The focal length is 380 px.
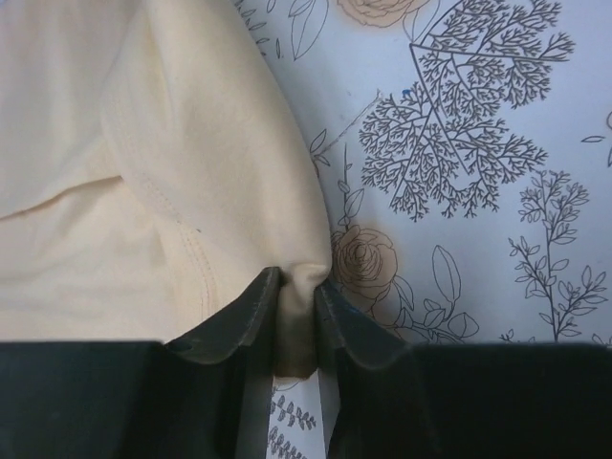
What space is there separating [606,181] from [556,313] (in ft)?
0.140

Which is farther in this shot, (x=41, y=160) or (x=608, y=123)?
(x=41, y=160)

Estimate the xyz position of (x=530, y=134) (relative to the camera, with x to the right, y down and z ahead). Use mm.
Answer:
(73, -31, 117)

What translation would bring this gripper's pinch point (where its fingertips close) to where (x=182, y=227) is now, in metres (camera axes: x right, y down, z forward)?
(-0.048, -0.020, 0.010)

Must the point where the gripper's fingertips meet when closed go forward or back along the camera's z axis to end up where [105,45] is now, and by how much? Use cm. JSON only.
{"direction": "forward", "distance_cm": 4.7}

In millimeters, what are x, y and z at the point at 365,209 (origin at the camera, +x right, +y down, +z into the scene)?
(26, -9, 143)

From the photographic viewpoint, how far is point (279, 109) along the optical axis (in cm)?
13.6

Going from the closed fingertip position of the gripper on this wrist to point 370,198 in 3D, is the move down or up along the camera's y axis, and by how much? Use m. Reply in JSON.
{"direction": "up", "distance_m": 0.031}

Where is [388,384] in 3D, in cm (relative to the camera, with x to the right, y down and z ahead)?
(0.9, 1.5, 3.7)

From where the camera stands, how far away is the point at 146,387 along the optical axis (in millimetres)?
31

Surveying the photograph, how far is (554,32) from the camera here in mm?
112

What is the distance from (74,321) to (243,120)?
0.536 feet

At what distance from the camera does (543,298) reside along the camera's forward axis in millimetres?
119

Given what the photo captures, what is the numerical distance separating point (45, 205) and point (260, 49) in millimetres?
153

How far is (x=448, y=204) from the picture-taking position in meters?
0.130

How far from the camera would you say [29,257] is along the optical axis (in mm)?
230

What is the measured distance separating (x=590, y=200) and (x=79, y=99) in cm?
23.6

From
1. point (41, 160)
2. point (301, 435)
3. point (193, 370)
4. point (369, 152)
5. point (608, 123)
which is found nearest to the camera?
point (193, 370)

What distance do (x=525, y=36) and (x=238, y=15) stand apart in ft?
0.332

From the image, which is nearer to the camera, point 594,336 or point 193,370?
point 193,370

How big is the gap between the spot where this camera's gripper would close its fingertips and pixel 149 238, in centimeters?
7.7

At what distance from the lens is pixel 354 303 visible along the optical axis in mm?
148

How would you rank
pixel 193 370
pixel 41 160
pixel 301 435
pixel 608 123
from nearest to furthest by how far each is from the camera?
pixel 193 370 < pixel 608 123 < pixel 301 435 < pixel 41 160

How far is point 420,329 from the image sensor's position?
0.138 m

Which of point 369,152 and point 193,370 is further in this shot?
point 369,152

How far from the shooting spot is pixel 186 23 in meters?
0.134

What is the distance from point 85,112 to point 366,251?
6.65 inches
